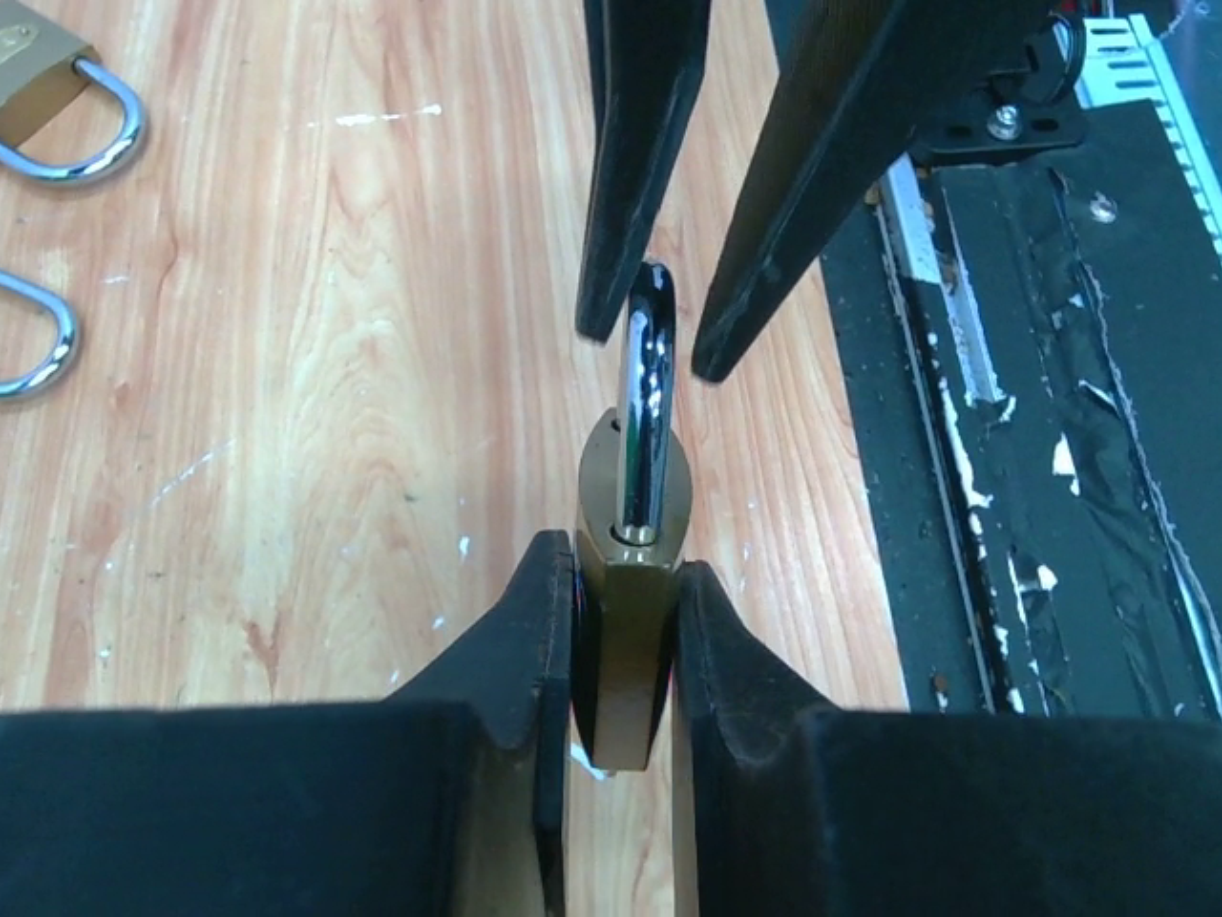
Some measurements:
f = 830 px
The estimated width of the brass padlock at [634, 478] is 1.5 cm.
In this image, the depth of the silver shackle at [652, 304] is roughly 10.6 cm.
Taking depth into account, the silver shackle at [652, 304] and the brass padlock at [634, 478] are 2.3 cm apart.
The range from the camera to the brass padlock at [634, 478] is 11.0 cm.
